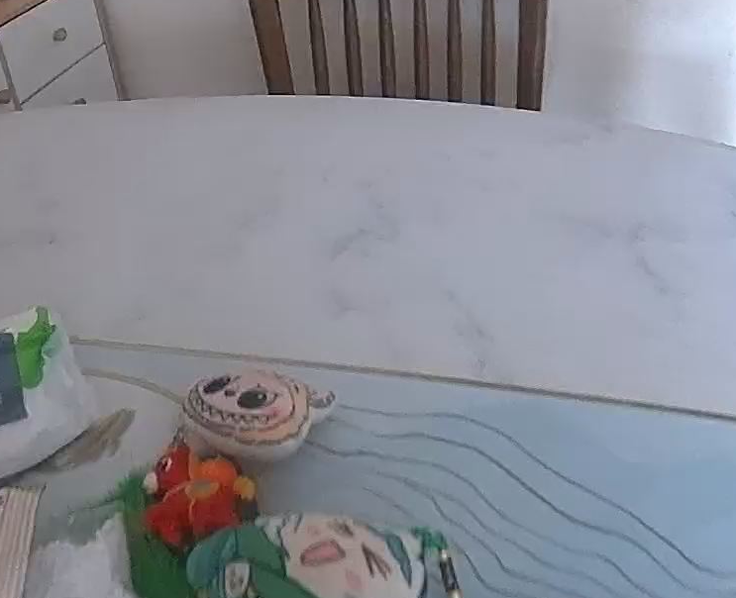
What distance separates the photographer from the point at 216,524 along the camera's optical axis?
0.791 feet

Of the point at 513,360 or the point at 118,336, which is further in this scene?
the point at 118,336

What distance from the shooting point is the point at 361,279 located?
0.370 meters

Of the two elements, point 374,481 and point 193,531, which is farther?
point 374,481

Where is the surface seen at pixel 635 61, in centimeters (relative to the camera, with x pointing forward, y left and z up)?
(112.7, -43.8, 40.5)

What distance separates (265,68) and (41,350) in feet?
3.103

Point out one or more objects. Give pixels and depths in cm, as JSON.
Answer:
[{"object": "pale blue wave-printed mat", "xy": [734, 519], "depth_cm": 24.3}]

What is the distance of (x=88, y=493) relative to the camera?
0.271 meters

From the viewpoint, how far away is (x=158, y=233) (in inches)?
16.68

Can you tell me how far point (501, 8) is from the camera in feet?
3.443

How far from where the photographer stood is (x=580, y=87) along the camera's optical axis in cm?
117.5

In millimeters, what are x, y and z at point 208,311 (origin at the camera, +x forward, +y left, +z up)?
(359, 78, -5)

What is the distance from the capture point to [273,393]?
26.5 centimetres

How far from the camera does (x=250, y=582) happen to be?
19.4cm

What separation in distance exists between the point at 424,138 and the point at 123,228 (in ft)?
0.673

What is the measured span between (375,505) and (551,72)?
1.064m

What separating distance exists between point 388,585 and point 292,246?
0.780 ft

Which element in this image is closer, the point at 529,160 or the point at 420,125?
the point at 529,160
